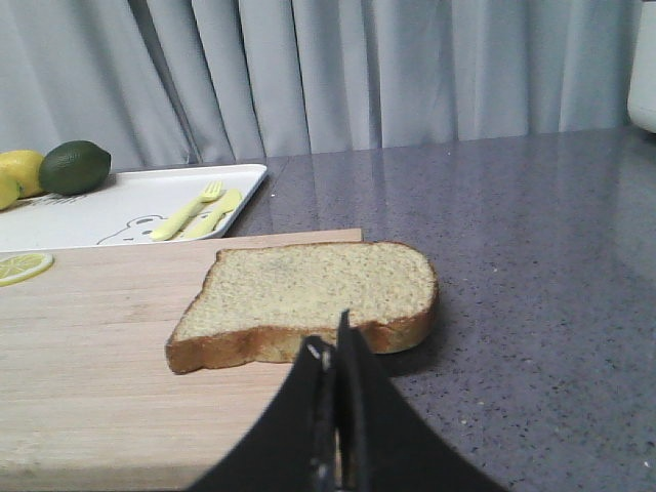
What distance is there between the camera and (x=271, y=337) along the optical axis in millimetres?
254

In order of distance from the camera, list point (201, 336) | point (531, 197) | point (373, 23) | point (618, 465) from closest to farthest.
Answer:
point (618, 465), point (201, 336), point (531, 197), point (373, 23)

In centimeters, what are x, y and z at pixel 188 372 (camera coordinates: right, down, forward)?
(-7.0, 7.0, 25.8)

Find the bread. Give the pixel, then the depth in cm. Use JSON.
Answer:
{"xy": [306, 297], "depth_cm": 28.0}

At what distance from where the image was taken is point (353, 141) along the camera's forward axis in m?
0.773

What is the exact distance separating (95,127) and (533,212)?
0.643 metres

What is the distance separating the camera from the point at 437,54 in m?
0.706

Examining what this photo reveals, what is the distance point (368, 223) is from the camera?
1.548ft

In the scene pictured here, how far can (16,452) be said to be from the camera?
218mm

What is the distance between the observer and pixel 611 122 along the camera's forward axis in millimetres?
711

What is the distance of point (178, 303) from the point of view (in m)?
0.329

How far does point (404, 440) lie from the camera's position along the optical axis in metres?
0.072

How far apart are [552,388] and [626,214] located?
255 mm

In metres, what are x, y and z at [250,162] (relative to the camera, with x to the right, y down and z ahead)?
(-0.112, -0.108, 0.761)

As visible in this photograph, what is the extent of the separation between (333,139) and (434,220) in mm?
339

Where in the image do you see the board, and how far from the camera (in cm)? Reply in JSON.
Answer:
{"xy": [93, 369], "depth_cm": 26.9}

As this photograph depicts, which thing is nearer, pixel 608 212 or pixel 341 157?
pixel 608 212

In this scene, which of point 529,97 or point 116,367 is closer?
point 116,367

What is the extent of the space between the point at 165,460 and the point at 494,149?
0.595 meters
